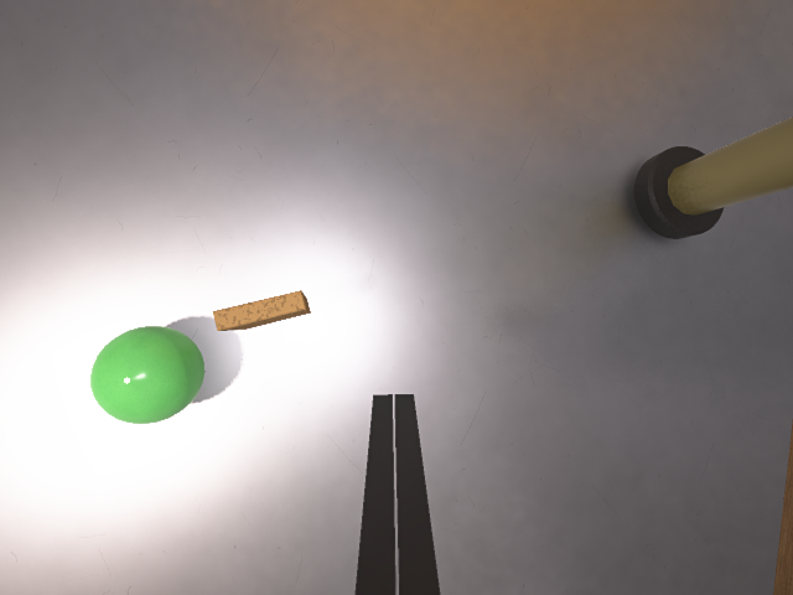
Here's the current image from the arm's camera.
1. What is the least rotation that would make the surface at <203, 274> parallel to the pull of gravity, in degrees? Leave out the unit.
90
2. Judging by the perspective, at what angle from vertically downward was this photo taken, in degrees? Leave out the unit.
11
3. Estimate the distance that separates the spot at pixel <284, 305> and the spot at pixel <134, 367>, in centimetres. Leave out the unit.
10.0
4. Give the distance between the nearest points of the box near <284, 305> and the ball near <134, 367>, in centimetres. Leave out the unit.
3.0
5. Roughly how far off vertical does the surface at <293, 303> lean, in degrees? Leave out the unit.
89
